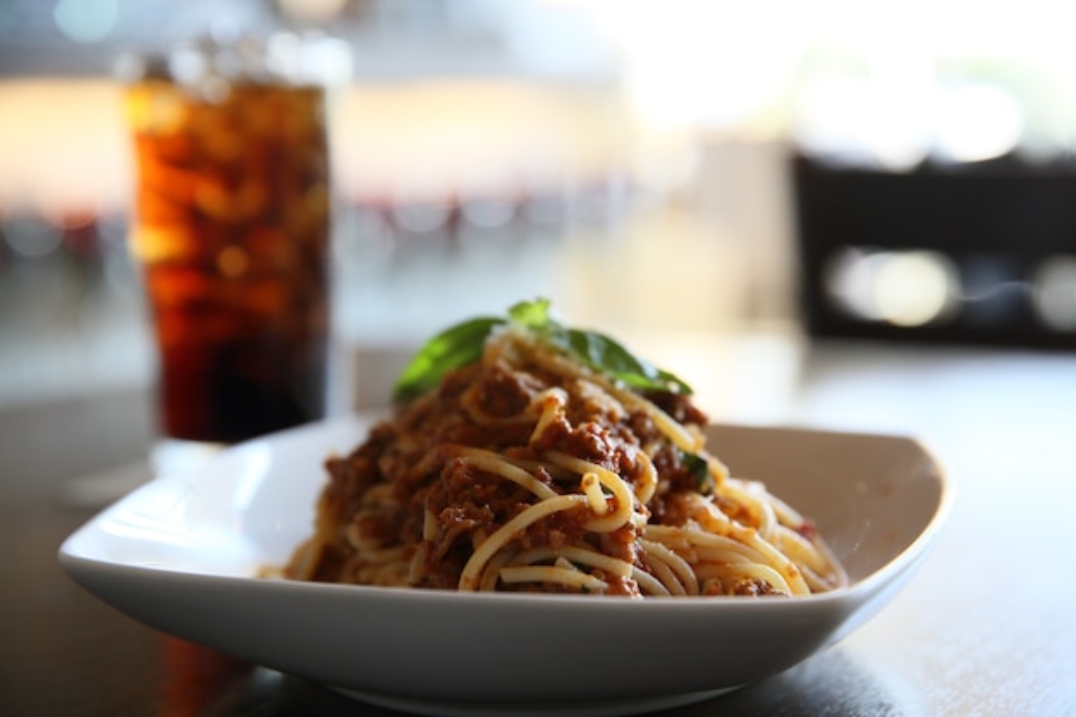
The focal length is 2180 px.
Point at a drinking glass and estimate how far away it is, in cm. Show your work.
Position in the image: (231, 239)
Edges: (227, 43), (234, 442)
Size in the image = sqrt((234 - 227)**2 + (442 - 43)**2) = 399 px
Real size ~ 14.0 cm
Depth = focal length * real size / size in the image = 2180 * 14.0 / 399 = 76.5 cm
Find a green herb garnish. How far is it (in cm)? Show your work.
Position in the image: (544, 327)
Edges: (420, 351), (688, 386)
Size in the image = sqrt((688 - 420)**2 + (386 - 351)**2) = 270 px
Real size ~ 7.5 cm
Depth = focal length * real size / size in the image = 2180 * 7.5 / 270 = 60.6 cm
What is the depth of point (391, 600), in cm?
46.8
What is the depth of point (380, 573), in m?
0.58
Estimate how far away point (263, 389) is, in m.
0.77
